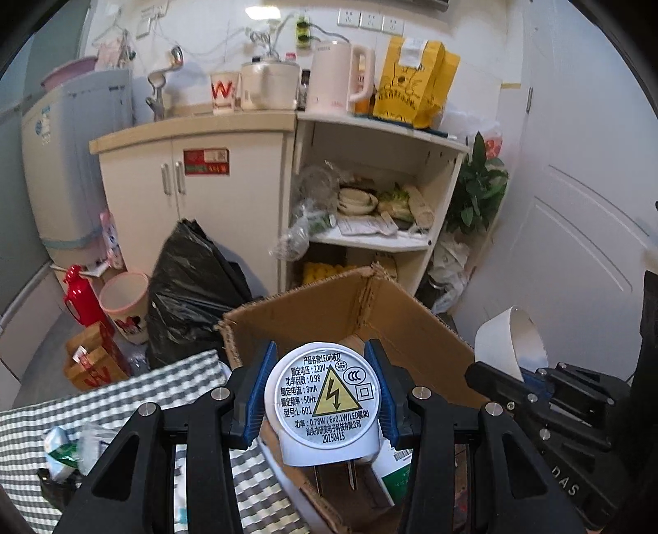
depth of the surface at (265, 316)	29 centimetres.
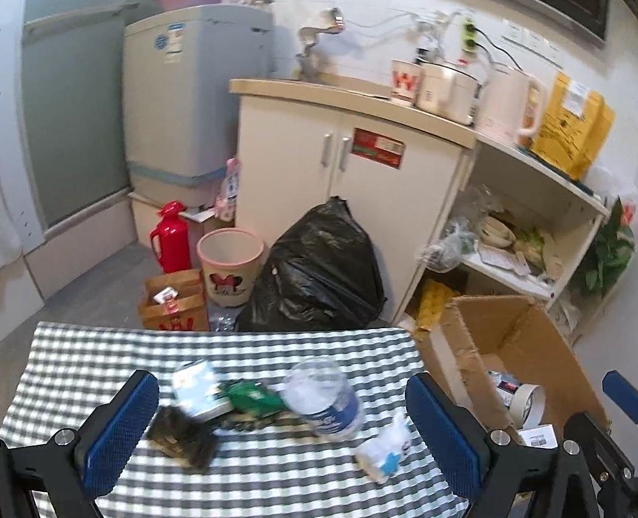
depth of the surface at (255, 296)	94 centimetres.
